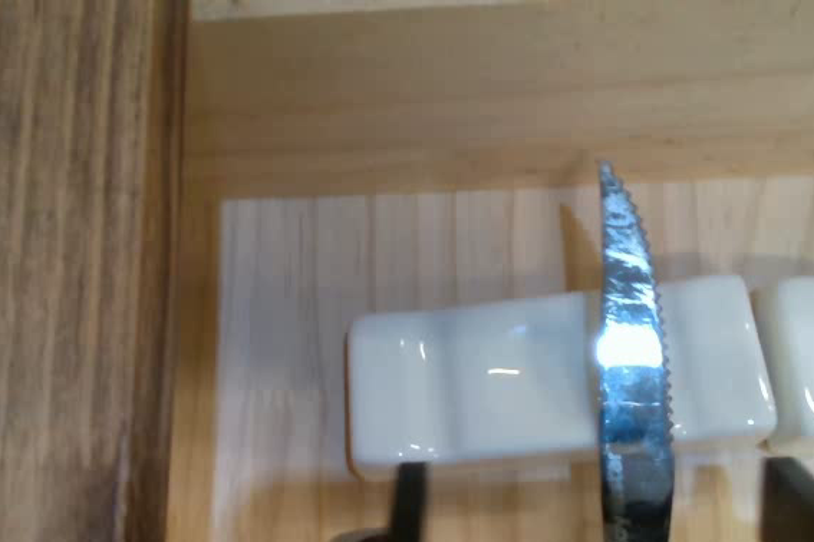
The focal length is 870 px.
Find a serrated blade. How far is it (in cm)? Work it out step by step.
Position in the image: (636, 438)
Opposite edges: (600, 396), (668, 394)
Size in pixels = √((668 − 600)² + (396 − 394)²) = 68 px
Physical size ≈ 1.6 cm
Distance from the camera = focal length × physical size ÷ size in pixels = 870 × 1.6 ÷ 68 = 20.5 cm
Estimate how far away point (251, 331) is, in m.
0.25
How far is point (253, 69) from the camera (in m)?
0.18
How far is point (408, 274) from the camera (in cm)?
24.7
